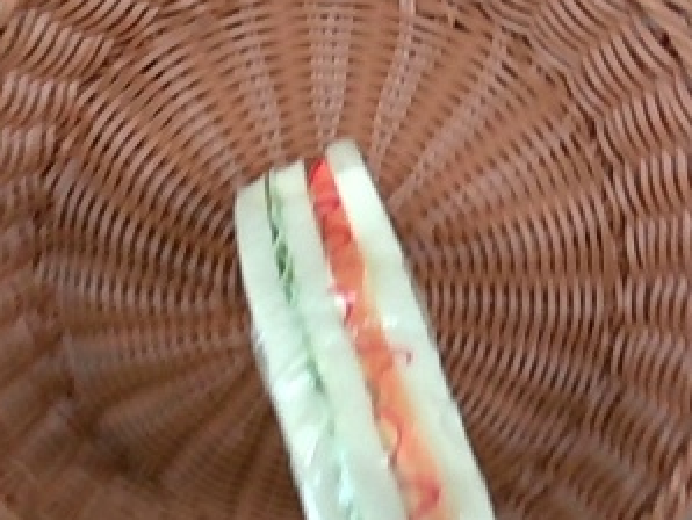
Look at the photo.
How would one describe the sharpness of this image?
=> Somewhat blurry.
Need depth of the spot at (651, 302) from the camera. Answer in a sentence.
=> I'd estimate 327 millimeters.
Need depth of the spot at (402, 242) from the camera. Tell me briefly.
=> Looks like 331 millimeters.
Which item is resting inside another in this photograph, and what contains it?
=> A sandwich is resting inside a woven basket.
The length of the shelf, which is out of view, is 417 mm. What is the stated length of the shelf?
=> The stated length of the shelf is 417 mm.
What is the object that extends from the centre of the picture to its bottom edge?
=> It is a sandwich with green and orange-red fillings between layers of white bread.
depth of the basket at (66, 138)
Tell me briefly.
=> Estimated at 332 millimeters.
